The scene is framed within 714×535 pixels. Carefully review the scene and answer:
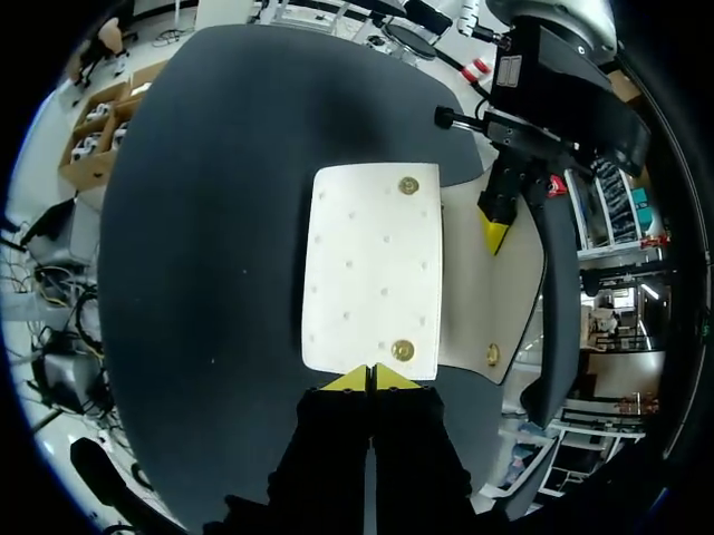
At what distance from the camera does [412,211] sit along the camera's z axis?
203mm

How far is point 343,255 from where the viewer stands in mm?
209

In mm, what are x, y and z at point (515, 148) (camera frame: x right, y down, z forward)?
(95, -83, 115)

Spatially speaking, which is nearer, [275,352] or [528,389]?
[275,352]

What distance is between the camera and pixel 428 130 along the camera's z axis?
0.400 metres

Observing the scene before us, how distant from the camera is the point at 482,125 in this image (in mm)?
111

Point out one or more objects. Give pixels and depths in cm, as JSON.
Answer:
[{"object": "bag", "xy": [374, 269], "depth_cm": 20.2}]

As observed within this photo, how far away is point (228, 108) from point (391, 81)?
338 millimetres

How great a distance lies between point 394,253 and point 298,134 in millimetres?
216

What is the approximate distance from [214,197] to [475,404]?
1.796 feet

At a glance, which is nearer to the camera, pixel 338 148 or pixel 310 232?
pixel 310 232

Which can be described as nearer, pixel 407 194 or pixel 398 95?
pixel 407 194

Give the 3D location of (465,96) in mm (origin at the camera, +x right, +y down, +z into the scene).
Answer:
(1161, -2184, 2063)

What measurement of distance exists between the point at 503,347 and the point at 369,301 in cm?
11.7

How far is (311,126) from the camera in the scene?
10.81 inches

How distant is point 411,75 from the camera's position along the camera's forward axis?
412 mm

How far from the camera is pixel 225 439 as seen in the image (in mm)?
181

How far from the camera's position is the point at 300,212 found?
0.259 metres
